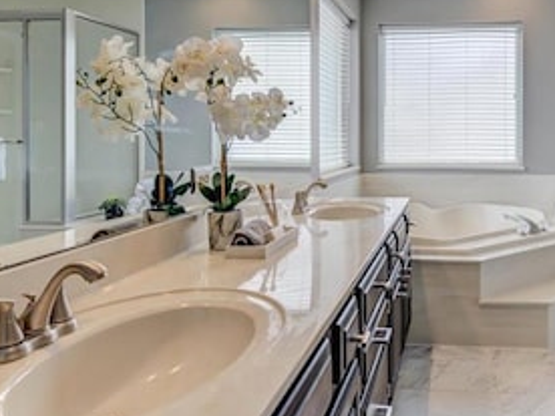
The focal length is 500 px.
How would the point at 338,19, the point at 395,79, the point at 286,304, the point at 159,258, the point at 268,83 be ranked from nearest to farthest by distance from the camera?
the point at 286,304 < the point at 159,258 < the point at 268,83 < the point at 338,19 < the point at 395,79

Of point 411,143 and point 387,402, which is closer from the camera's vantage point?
point 387,402

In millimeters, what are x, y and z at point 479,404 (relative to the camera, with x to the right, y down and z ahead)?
(926, 885, 2210)

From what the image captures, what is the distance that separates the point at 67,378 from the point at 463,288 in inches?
89.4

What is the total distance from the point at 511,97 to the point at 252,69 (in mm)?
2993

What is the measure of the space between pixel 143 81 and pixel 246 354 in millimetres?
854

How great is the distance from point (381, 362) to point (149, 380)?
2.77 ft

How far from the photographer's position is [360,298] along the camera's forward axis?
139cm

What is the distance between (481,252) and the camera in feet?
9.21

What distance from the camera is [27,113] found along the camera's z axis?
1176 millimetres

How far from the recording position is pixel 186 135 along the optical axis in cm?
166

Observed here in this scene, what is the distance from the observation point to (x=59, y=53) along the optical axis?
123 cm

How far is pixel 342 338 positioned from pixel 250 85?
4.29 ft

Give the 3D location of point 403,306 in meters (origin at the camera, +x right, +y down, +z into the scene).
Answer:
(0.60, 0.45, 2.30)

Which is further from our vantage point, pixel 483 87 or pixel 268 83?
pixel 483 87

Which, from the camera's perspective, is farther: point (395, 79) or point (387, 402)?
point (395, 79)

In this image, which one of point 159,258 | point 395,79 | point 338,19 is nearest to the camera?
point 159,258

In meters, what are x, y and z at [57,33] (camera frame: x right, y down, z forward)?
(-0.46, -0.40, 1.21)

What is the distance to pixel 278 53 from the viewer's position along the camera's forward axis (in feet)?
7.47

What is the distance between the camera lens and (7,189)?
1.14 metres

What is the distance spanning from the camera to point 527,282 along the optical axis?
289cm

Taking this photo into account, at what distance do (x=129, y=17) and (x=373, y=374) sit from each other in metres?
1.24

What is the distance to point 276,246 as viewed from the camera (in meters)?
1.65
